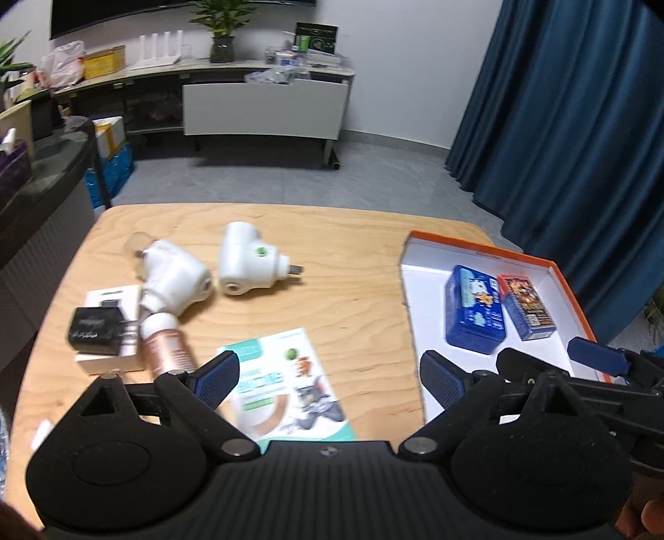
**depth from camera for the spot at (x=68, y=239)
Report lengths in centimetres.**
41.5 cm.

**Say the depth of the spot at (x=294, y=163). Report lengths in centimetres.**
130.3 cm.

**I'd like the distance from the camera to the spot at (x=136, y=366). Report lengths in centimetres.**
20.6 cm.

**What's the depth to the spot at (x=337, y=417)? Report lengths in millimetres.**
192 mm.

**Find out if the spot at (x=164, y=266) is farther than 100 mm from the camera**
Yes.

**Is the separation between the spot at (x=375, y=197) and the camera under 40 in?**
No.

